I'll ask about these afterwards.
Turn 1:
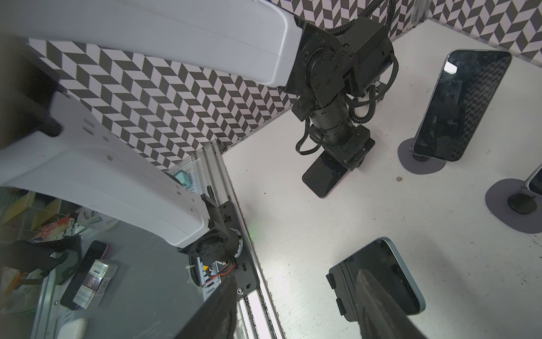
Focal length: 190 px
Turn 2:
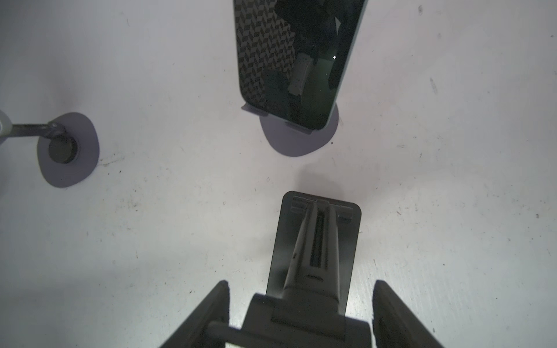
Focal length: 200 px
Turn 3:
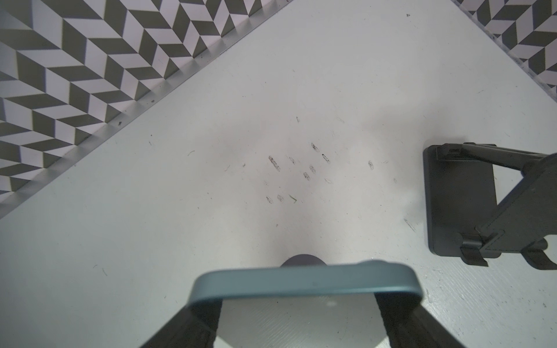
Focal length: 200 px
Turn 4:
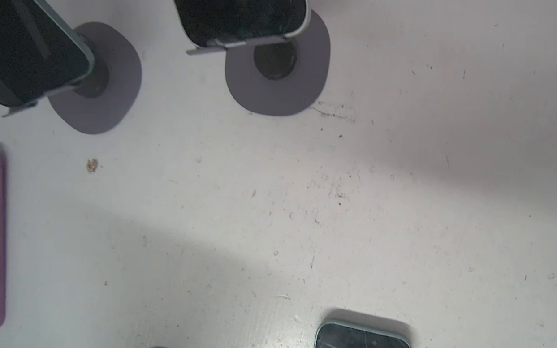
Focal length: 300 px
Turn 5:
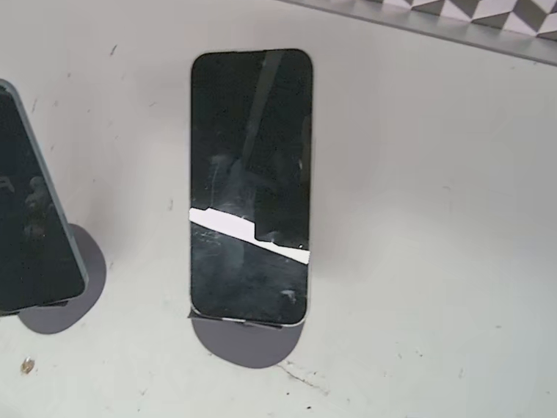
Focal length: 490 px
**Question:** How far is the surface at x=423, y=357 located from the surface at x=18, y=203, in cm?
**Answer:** A straight line from the surface at x=423, y=357 to the surface at x=18, y=203 would be 27.7 cm long.

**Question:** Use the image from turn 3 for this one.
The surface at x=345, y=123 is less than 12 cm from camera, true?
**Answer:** No.

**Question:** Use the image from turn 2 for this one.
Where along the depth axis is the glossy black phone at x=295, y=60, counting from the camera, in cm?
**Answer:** From where the picture was taken, the glossy black phone at x=295, y=60 is about 11.6 cm away.

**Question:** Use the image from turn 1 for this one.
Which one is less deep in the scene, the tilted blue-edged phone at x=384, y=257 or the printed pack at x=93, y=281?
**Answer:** Between the tilted blue-edged phone at x=384, y=257 and the printed pack at x=93, y=281, the lens is nearest to the tilted blue-edged phone.

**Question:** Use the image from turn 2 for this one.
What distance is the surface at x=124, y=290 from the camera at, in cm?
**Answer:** The surface at x=124, y=290 appears at a camera distance of 22.1 cm.

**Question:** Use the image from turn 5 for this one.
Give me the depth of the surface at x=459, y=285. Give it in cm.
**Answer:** The range from the camera to the surface at x=459, y=285 is 37.6 cm.

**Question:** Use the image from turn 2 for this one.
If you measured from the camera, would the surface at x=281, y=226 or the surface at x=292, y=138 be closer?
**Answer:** Checking the surface at x=281, y=226 against the surface at x=292, y=138, the one with less depth is the surface at x=281, y=226.

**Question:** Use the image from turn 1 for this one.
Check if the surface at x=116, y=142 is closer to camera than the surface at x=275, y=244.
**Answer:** Yes.

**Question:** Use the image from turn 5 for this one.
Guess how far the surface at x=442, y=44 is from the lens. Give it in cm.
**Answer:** Along the camera's viewing axis, the surface at x=442, y=44 is 45.6 cm out.

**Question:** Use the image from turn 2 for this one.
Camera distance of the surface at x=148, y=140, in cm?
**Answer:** Looking through the camera, the surface at x=148, y=140 is about 22.7 cm away.

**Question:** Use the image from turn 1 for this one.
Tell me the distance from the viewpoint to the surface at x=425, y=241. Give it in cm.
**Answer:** As far as I can tell, the surface at x=425, y=241 is 32.5 cm from the camera.

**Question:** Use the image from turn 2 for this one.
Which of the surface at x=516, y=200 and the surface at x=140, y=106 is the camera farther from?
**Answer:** Of the pair the surface at x=516, y=200 and the surface at x=140, y=106, the one farther out is the surface at x=140, y=106.

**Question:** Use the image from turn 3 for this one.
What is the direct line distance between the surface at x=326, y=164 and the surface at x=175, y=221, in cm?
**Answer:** The surface at x=326, y=164 and the surface at x=175, y=221 sit about 19.7 cm from each other.

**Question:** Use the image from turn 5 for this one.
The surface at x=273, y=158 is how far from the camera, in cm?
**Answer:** The picture puts the surface at x=273, y=158 at a depth of 27.6 cm.

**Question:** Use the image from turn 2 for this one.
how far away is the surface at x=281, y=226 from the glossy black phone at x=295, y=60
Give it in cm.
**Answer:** In the real scene, the glossy black phone at x=295, y=60 and the surface at x=281, y=226 are separated by 11.5 cm, point to point.

